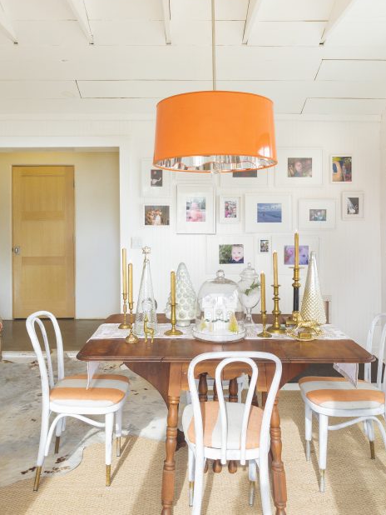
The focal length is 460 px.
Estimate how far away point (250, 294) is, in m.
2.594
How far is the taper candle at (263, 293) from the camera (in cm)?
254.7
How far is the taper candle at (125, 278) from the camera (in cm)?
279.3
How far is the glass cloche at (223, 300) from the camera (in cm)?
239.3
